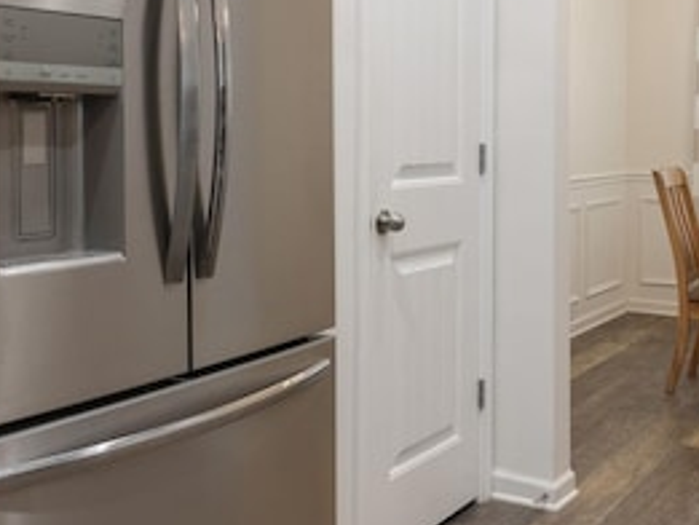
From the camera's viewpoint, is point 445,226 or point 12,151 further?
point 445,226

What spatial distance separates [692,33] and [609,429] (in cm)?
311

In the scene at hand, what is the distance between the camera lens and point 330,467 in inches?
86.6

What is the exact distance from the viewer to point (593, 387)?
4465 mm

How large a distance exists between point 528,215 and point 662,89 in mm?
3415

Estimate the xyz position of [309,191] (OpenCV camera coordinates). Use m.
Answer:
(-0.08, -0.16, 2.08)

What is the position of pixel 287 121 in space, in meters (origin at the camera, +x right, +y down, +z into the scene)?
(-0.13, -0.31, 2.01)

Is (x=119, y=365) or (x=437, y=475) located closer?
(x=119, y=365)

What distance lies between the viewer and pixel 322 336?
2.22 meters

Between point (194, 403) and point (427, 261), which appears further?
point (427, 261)

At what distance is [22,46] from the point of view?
151 cm

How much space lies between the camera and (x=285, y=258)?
203 centimetres

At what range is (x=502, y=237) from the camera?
3.05 m

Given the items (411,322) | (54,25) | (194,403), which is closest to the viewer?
(54,25)

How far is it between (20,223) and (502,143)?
5.86ft

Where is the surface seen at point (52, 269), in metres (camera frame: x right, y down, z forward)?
(-0.47, 0.00, 1.59)

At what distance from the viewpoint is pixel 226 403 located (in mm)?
1913

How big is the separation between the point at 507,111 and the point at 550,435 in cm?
107

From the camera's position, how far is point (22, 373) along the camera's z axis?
1.57 metres

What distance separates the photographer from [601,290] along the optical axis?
5.78 meters

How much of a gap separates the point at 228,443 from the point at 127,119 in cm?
67

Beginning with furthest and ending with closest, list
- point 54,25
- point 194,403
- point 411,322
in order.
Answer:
1. point 411,322
2. point 194,403
3. point 54,25

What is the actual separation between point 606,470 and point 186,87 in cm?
233
